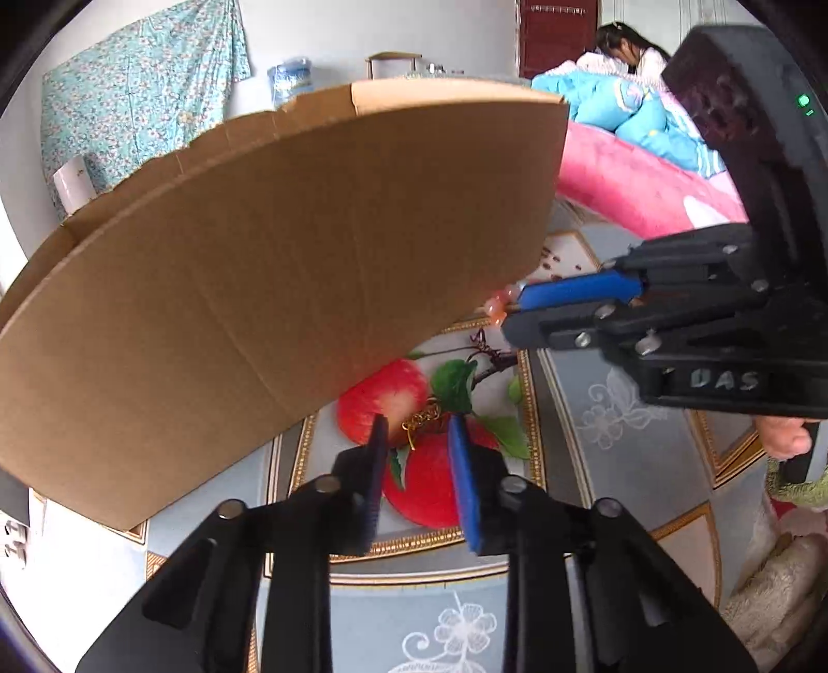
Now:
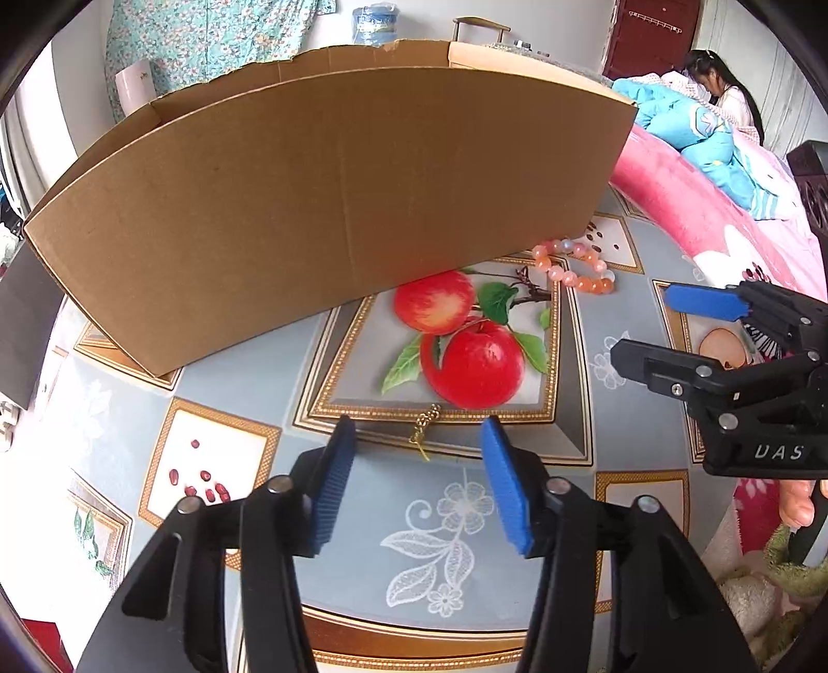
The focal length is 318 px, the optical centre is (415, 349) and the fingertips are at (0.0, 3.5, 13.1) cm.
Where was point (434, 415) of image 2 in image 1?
[409, 544]
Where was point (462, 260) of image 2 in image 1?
[407, 344]
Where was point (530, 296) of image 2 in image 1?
[493, 367]
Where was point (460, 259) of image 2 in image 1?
[405, 343]
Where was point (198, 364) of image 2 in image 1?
[160, 516]
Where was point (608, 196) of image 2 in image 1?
[557, 210]
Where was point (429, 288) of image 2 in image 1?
[374, 390]
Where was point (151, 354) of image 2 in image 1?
[115, 510]
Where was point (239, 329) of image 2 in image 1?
[191, 475]
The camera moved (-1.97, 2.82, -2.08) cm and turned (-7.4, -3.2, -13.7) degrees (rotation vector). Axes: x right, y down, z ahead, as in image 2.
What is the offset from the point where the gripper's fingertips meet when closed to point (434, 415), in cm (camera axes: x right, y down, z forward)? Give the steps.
In image 1: (409, 544)
Lens distortion: too large to triangulate
Estimated depth ≈ 13.0 cm
Right of the camera = (x - centre x) × depth / focal length = (434 - 415) × 13.0 / 318 = 0.8 cm
Down from the camera = (y - centre y) × depth / focal length = (415 - 349) × 13.0 / 318 = 2.7 cm
Offset = (right, down, depth) - fingertips = (0.8, 2.7, 13.0) - (0.0, 3.5, 13.1) = (0.8, -0.8, -0.1) cm
If I closed now, would that point be between the fingertips? yes
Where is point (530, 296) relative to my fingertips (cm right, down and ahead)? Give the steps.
In image 1: (493, 367)
Lens distortion: small
Without the rotation = (493, 367) rotated by (7.4, 3.2, 13.7) degrees = (510, 347)
Shift in y = 347 - 296 = 51 px
Pixels from centre = 347 - 349 = -2 px
Depth = (focal length × move down - pixels from centre × move ahead) / shift = (318 × 2.82 - (-2) × (-2.08)) / 51 = (896.76 - 4.16) / 51 = 892.6 / 51 = 17.5 cm
Right of the camera ≈ 6.7 cm
Down from the camera ≈ -3.0 cm
Offset = (right, down, depth) - fingertips = (6.7, -3.0, 17.5) - (0.0, 3.5, 13.1) = (6.7, -6.5, 4.4) cm
If I closed now, would that point be between the fingertips? no
